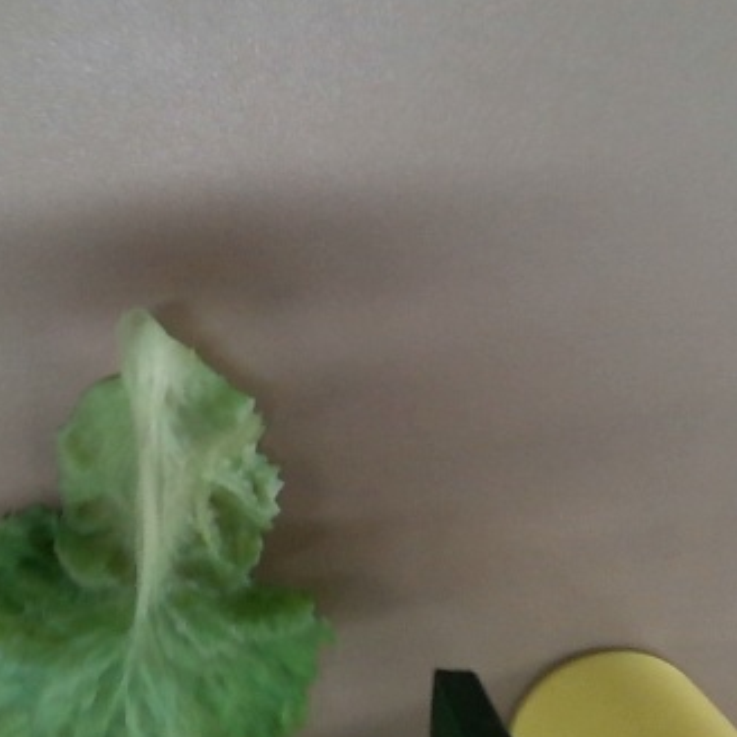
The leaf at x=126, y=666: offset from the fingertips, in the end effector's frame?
The fingertips will meet the leaf at x=126, y=666 after a gripper-frame move of 2.1cm left, 3.1cm down and 7.6cm forward.
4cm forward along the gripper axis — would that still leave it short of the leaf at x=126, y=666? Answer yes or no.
Yes
